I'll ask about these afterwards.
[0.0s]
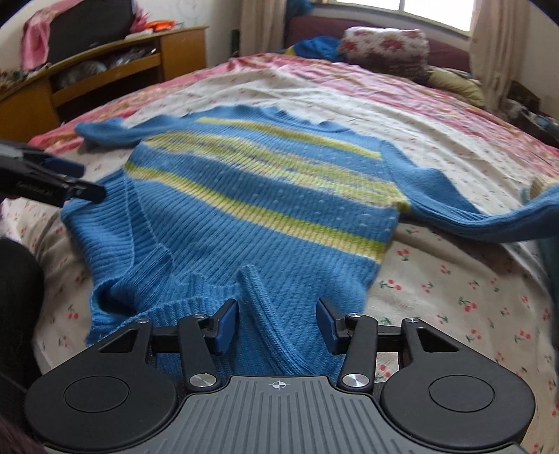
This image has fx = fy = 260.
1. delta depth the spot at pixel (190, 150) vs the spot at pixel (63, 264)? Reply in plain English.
The additional distance from the camera to the spot at pixel (190, 150), beyond the spot at pixel (63, 264), is 10.8 centimeters.
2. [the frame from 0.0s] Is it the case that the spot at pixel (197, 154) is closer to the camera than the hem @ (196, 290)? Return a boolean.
False
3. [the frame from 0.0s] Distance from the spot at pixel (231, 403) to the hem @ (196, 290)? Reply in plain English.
The distance from the hem @ (196, 290) to the spot at pixel (231, 403) is 12.7 centimeters.
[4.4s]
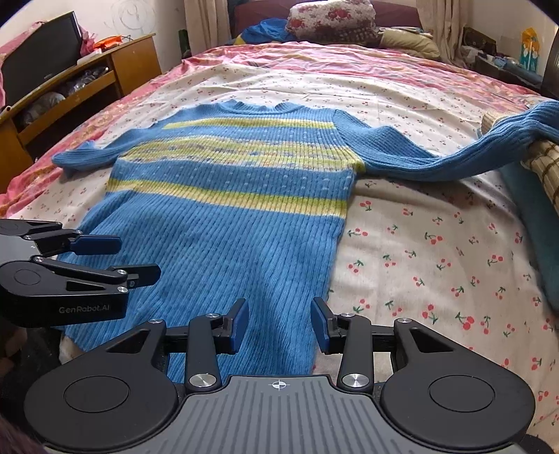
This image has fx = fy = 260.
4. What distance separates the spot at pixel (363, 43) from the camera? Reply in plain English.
Measured from the camera, the spot at pixel (363, 43) is 134.9 centimeters away.
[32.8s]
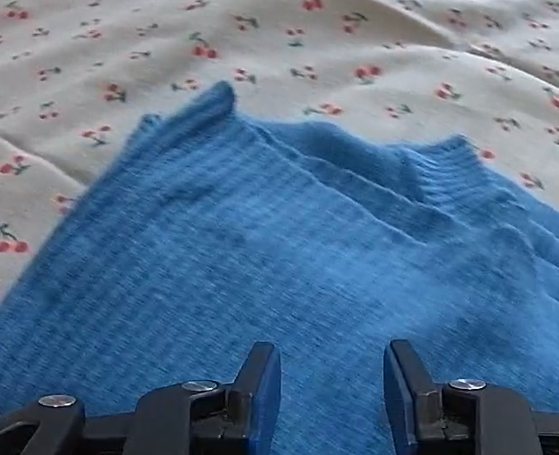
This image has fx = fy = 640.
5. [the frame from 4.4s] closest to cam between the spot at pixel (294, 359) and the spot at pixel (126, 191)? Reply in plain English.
Depth-wise, of the spot at pixel (294, 359) and the spot at pixel (126, 191), the nearer is the spot at pixel (294, 359).
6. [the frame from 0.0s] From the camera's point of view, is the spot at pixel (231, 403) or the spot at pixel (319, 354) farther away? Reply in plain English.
Between the spot at pixel (319, 354) and the spot at pixel (231, 403), the one lying at greater depth is the spot at pixel (319, 354).
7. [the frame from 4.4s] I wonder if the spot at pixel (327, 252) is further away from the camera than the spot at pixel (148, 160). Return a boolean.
False
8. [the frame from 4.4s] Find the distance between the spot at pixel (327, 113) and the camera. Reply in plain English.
The range from the camera to the spot at pixel (327, 113) is 38.3 centimeters.
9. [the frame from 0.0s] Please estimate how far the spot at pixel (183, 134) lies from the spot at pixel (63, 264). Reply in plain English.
The spot at pixel (63, 264) lies at a distance from the spot at pixel (183, 134) of about 25.0 centimeters.
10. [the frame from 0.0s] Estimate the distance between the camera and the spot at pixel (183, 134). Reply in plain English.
Seen from the camera, the spot at pixel (183, 134) lies at a depth of 35.1 centimeters.
